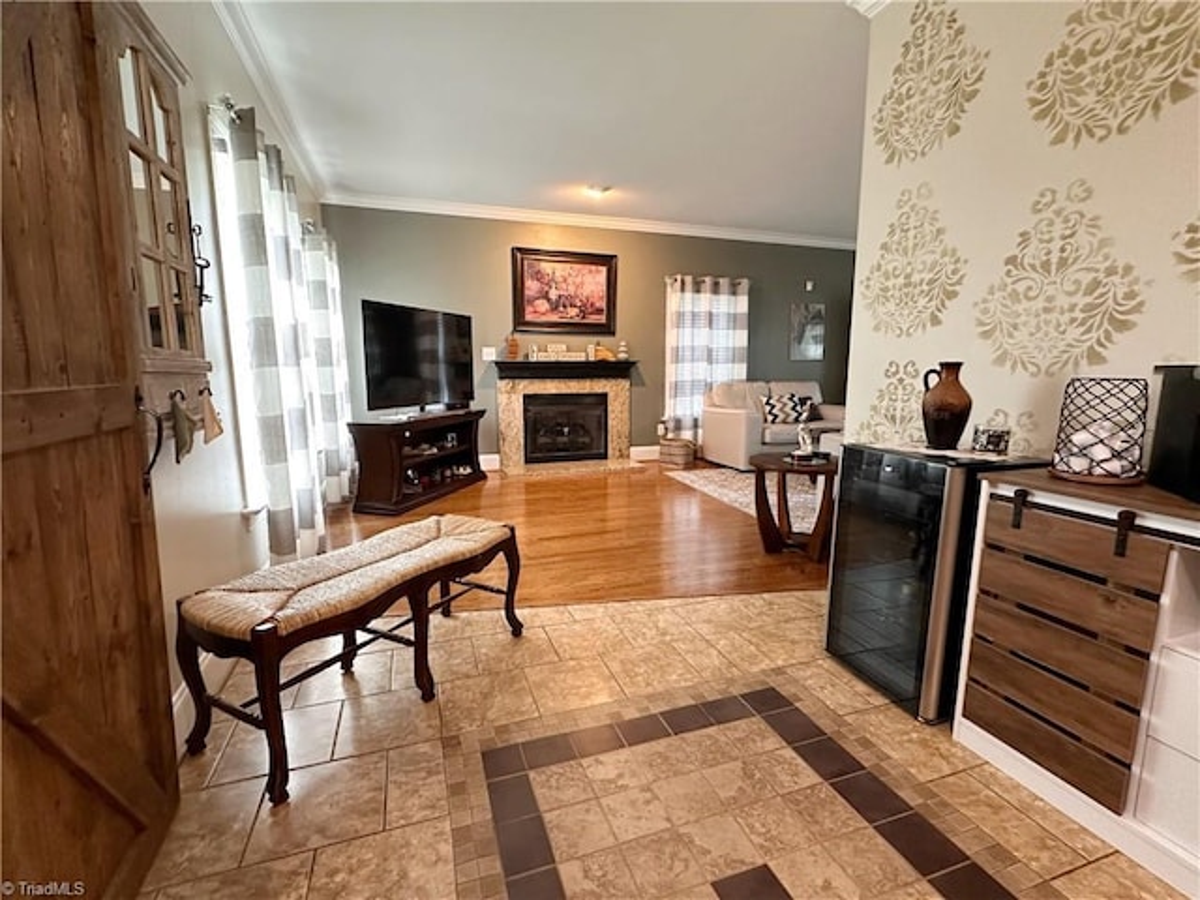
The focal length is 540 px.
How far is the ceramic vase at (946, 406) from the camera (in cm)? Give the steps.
Opposite edges: (946, 361), (946, 450)
Actual size ≈ 28.6 cm
Apparent size = 450 − 361 = 89 px
Distance from the camera = focal length × actual size / apparent size = 540 × 28.6 / 89 = 173.5 cm
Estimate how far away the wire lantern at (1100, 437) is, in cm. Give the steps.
Opposite edges: (1100, 377), (1100, 483)
Actual size ≈ 26.4 cm
Apparent size = 483 − 377 = 106 px
Distance from the camera = focal length × actual size / apparent size = 540 × 26.4 / 106 = 134.5 cm
